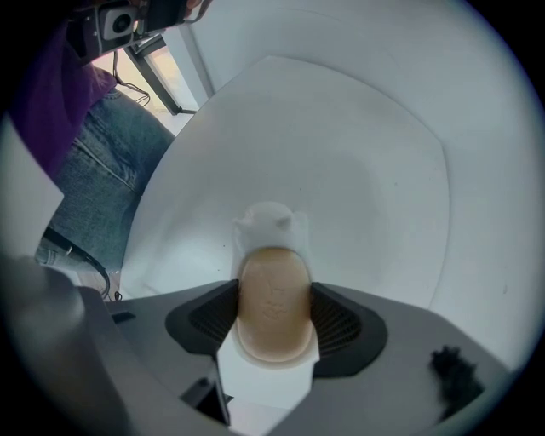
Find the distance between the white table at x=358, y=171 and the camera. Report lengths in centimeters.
16.6 centimeters
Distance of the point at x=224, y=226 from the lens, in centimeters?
15.7 centimeters
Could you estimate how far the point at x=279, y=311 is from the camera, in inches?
3.2 inches
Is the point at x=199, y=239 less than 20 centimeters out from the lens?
yes
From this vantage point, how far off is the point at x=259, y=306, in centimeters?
8.2 centimeters
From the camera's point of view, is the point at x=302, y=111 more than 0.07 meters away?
yes
